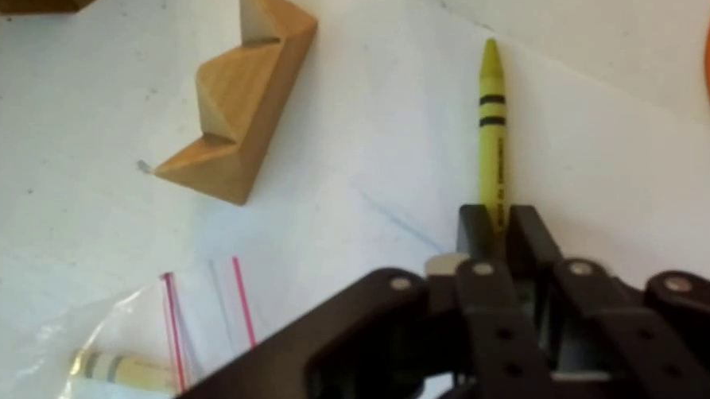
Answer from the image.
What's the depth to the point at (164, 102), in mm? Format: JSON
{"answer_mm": 190}
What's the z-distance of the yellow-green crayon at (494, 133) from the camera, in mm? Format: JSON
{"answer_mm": 169}
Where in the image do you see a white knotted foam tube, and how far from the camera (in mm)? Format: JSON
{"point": null, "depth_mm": null}
